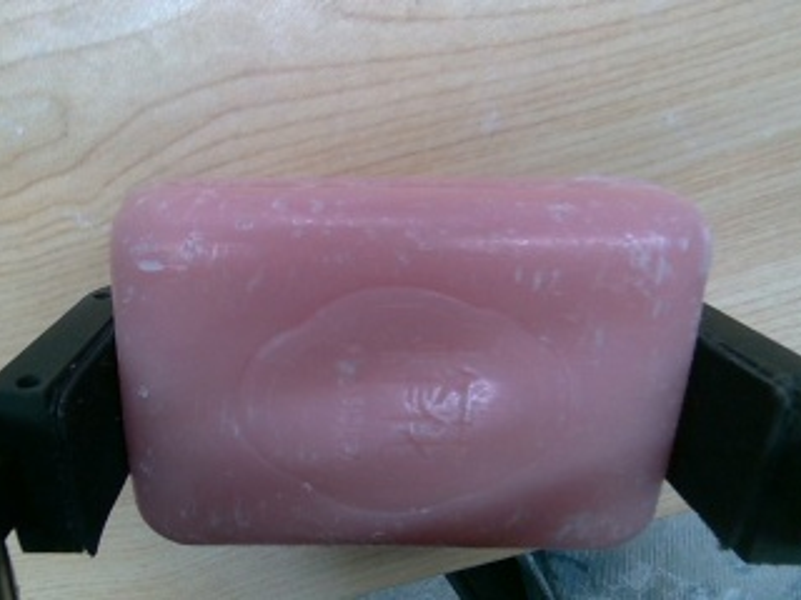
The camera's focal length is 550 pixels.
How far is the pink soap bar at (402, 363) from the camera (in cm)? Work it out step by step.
Physical size ≈ 7.3 cm
Edges: (121, 363), (687, 363)
Size in the image = 687 - 121 = 566 px
Depth = focal length · physical size / size in the image = 550 · 7.3 / 566 = 7.1 cm
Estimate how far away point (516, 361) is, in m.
0.066
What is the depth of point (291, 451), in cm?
7.1
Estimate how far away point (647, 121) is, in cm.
10.3
